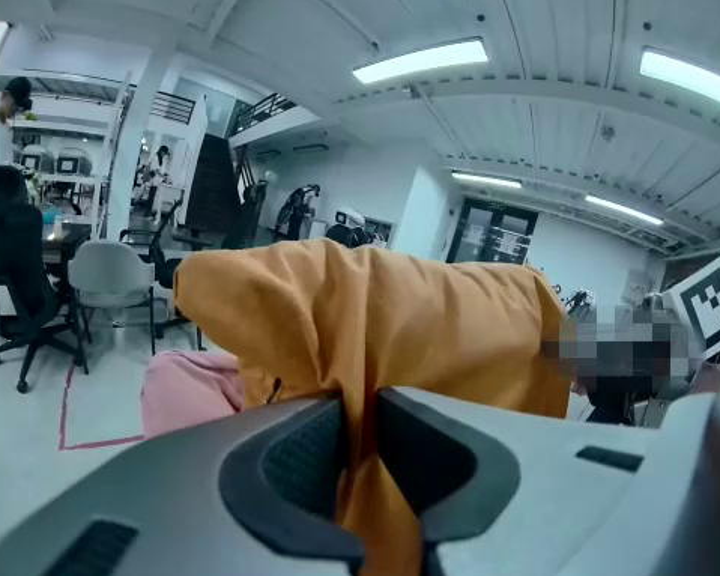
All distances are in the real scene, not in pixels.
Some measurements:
Q: distance between pixel (329, 116) and pixel (453, 220)? Reply in plain English.
I get 3.72 m.

Which object, pixel (453, 220) or the pink seat at pixel (188, 388), has more distance to the camera? Reply in plain English.
The farther one is pixel (453, 220).

Can you tell how far pixel (402, 224) is from the camera? Reply in plain English.
About 3.72 m from the camera.

Can you tell how far pixel (193, 369) is from the camera? Reply in plain English.
Roughly 0.24 m from the viewpoint.

Please estimate how far pixel (227, 122) lies from the pink seat at pixel (188, 388). Reply in plain English.
I'd say 9.38 m.

How far is pixel (329, 116) from where the picture was taken? Reply in plain English.
2.87 m.

How far does pixel (435, 154) lie from the point of view of this shot? Reply in plain English.
Approximately 3.66 m.

